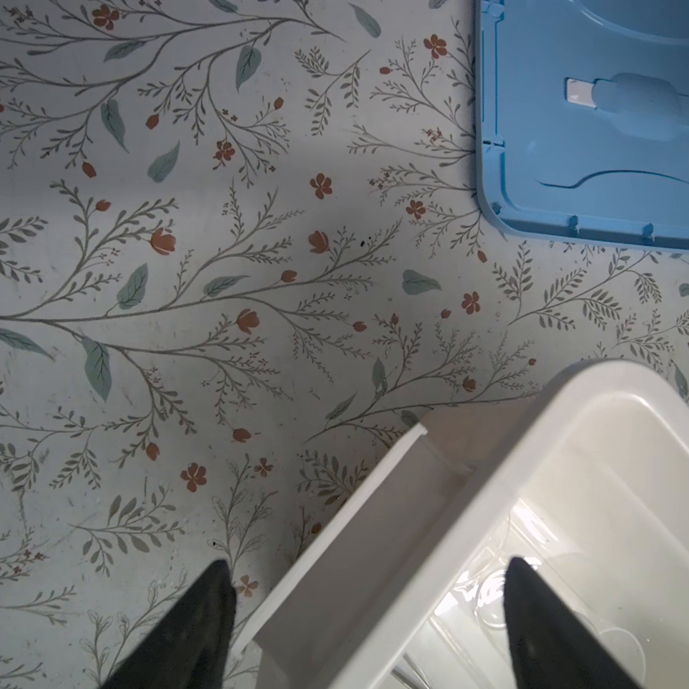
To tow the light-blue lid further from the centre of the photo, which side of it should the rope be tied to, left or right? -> right
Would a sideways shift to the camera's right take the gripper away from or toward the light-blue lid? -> toward
